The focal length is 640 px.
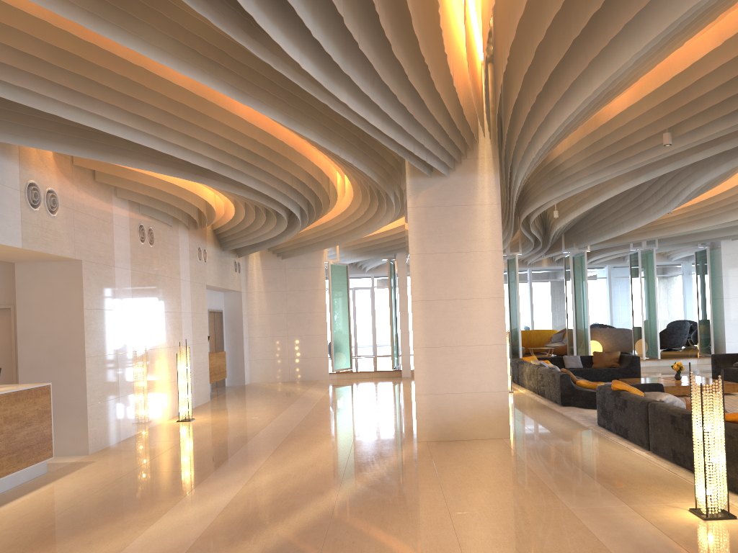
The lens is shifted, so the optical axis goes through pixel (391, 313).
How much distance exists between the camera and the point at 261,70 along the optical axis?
17.6 feet

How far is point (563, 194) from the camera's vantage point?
412 inches

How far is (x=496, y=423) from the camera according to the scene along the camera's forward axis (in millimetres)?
8490

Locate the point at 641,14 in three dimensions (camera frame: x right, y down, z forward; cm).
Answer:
(178, -213, 455)

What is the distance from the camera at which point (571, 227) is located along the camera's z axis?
1783 centimetres

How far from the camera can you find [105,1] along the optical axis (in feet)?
13.1

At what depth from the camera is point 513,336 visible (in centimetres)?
1906

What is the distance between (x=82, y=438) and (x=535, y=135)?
6957mm

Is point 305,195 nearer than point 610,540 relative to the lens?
No

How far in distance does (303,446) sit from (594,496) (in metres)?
4.14

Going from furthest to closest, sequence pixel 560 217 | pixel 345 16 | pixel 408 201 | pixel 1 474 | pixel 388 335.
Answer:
pixel 388 335 → pixel 560 217 → pixel 408 201 → pixel 1 474 → pixel 345 16

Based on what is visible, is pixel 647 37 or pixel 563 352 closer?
pixel 647 37

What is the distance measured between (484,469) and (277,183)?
5003 millimetres

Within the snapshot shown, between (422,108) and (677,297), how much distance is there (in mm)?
22206

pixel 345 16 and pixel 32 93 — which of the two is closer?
pixel 345 16

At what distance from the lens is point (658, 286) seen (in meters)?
25.8

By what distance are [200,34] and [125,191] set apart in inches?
230

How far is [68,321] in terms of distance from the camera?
851cm

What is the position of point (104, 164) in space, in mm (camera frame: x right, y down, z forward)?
(-3963, -2057, 8826)

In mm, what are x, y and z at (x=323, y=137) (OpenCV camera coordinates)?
(-713, -1865, 6786)

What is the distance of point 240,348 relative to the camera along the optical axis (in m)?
17.8

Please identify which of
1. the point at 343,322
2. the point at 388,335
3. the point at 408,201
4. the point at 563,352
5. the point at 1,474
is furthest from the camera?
the point at 388,335

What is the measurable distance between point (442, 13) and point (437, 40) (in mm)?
1063
